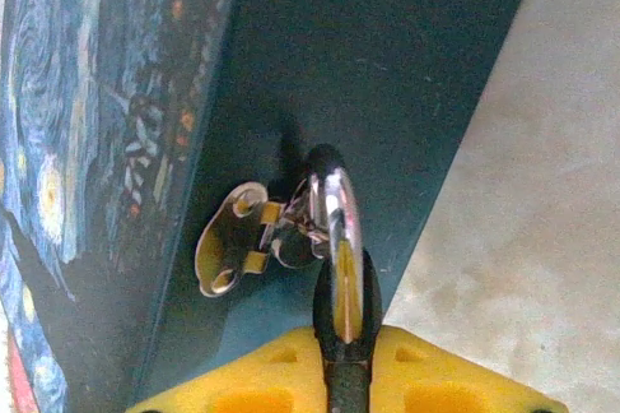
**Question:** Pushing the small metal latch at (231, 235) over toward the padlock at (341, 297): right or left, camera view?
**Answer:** Right

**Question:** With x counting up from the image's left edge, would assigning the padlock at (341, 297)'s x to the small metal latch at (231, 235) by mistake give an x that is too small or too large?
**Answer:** Too large

